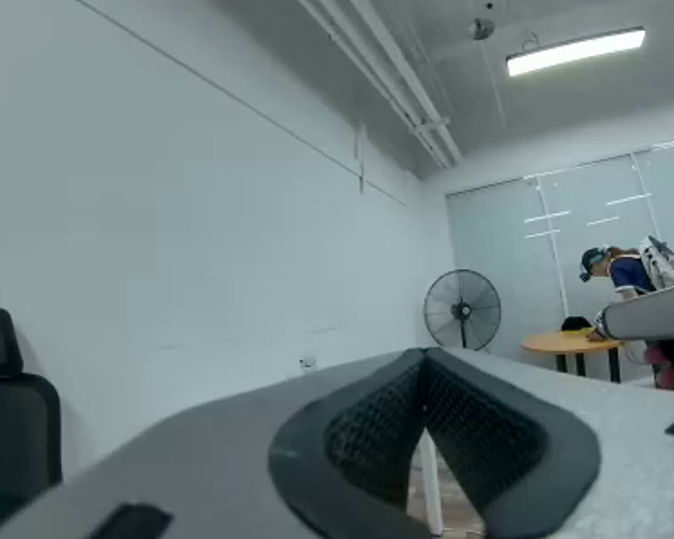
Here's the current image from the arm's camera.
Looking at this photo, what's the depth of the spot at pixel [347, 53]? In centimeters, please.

142.8 centimeters

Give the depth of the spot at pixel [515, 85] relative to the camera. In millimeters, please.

2328 millimeters

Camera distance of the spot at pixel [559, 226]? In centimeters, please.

216.1 centimeters

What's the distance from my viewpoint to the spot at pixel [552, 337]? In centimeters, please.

182.2 centimeters

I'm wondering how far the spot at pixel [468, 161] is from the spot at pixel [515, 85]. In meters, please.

1.176 meters

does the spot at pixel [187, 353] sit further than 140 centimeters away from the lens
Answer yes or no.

No

